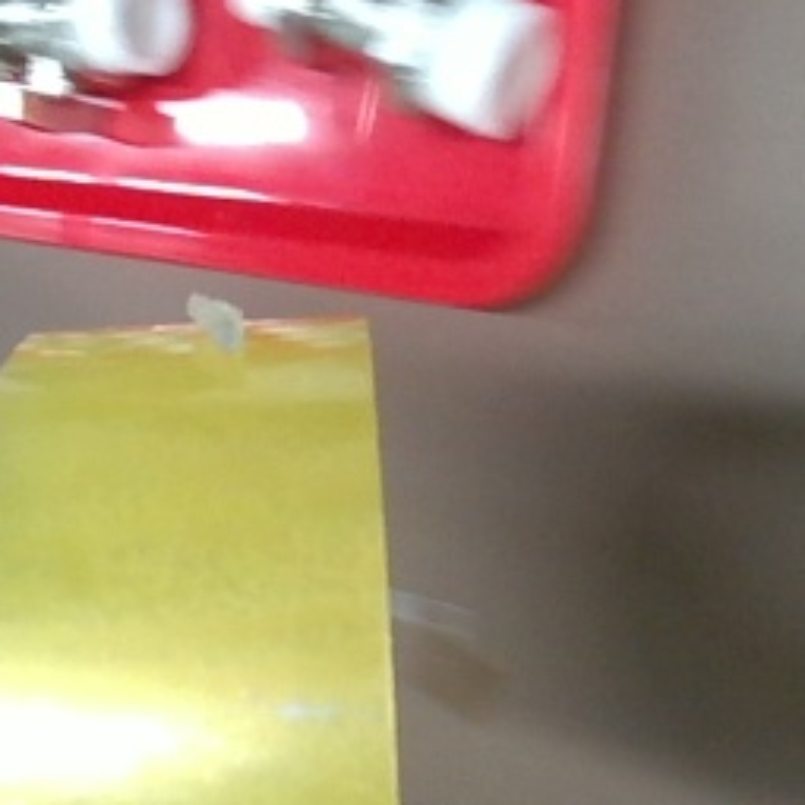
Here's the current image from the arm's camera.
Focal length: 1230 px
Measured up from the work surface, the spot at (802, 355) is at 0.0 cm.
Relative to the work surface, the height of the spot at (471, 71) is 4.3 cm.
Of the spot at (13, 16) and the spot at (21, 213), the spot at (13, 16) is higher.
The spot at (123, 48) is 3.6 cm above the work surface.
